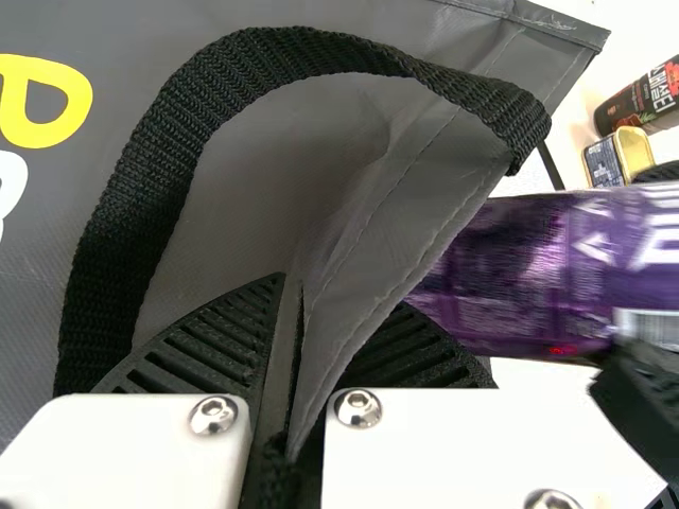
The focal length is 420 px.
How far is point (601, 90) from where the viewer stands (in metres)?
0.54

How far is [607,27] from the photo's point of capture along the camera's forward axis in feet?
1.91

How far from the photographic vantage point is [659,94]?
1.495 feet

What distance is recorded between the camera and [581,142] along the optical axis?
50.8 cm

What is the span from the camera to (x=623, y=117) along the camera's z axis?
494 millimetres

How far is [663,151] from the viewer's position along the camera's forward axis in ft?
1.87

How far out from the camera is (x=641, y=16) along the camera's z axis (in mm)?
605

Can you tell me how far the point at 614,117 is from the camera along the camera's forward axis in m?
0.51

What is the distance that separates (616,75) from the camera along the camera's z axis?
1.857 ft
